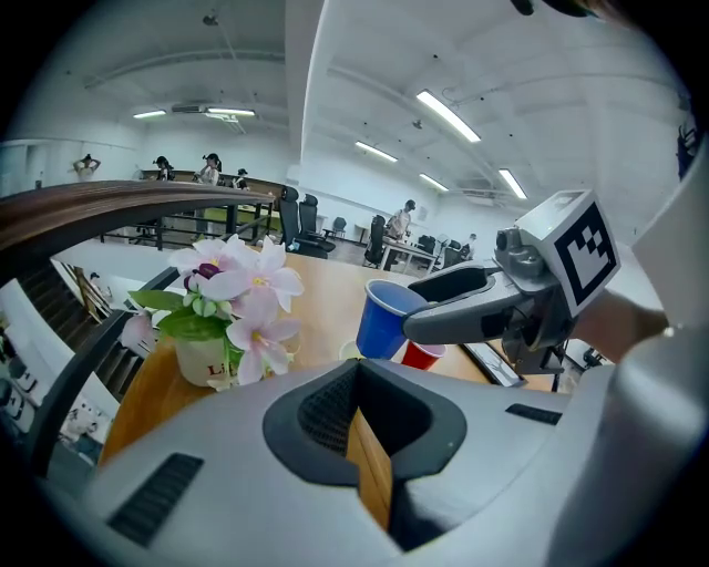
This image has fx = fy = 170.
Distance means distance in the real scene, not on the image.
From pixel <357, 224> to pixel <259, 379> it is 5.75 m.
The distance from the camera to pixel <505, 241> is 0.13 m.
Pixel <357, 224> sits 5.50 m from the camera.
The distance between the lens and pixel <460, 194> is 5.09 m.
